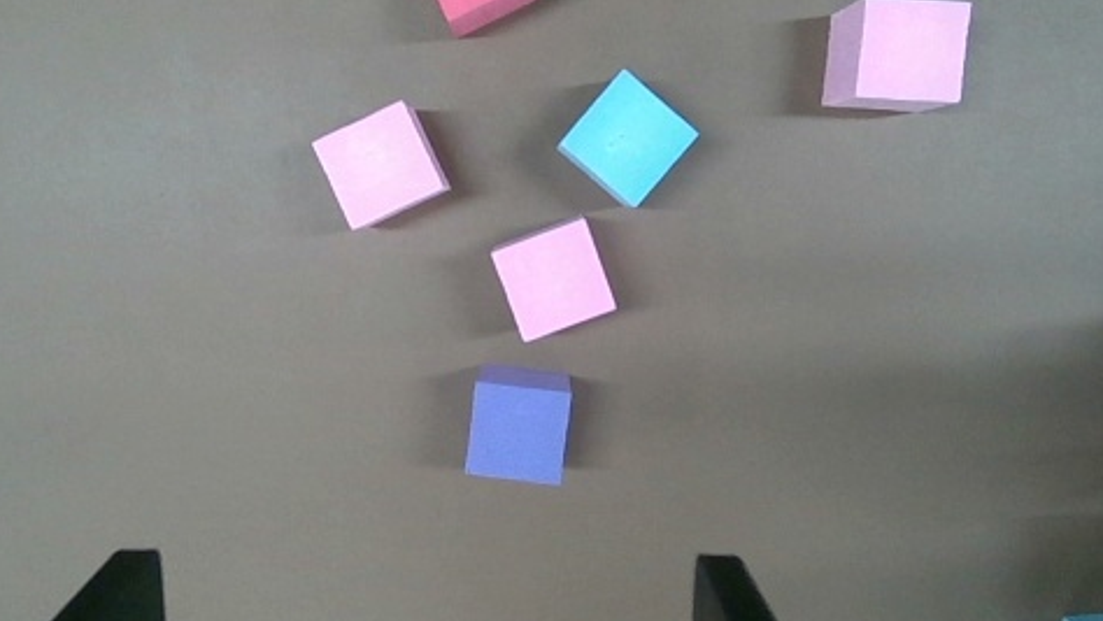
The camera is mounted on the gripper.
Prompt: Is the pink cube at (x=380, y=163) less wide than 5.8 in?
Response: Yes.

Prompt: With the gripper fingers opening to 5.3 in, is the blue block at (x=629, y=138) too wide to fit between them?
Response: No.

Prompt: With the pink cube at (x=380, y=163) as the goal, is the required motion of the blue block at (x=629, y=138) to the left or to the right in the image?
Response: Left.

